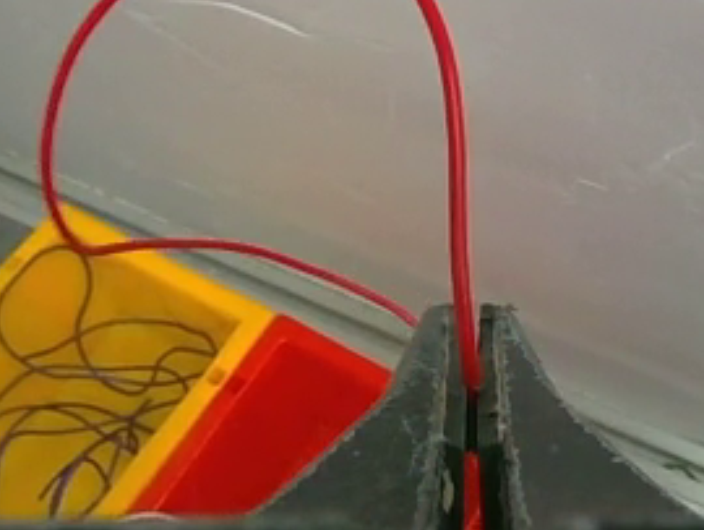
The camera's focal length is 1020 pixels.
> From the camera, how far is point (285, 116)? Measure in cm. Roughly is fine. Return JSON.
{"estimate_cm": 44}
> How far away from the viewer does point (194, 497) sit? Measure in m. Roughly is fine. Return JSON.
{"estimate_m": 0.40}
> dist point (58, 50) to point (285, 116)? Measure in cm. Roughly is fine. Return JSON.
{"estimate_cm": 13}
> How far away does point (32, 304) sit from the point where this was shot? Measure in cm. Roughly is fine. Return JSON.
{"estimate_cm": 46}
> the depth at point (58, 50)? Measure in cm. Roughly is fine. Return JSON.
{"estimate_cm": 50}
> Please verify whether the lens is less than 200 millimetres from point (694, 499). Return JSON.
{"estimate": false}
